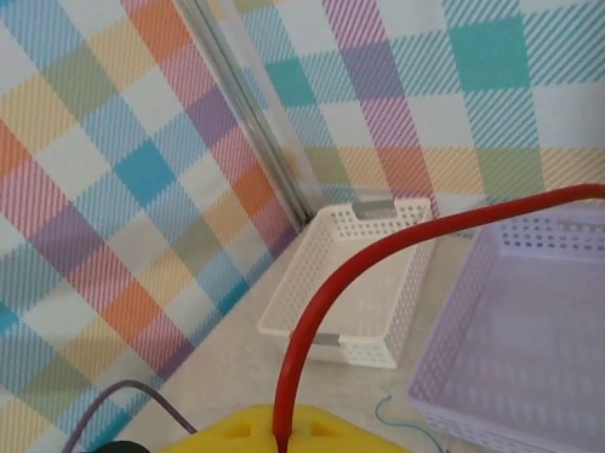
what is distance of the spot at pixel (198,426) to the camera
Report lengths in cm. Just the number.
72

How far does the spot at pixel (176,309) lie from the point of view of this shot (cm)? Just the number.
89

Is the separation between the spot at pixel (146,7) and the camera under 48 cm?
No.

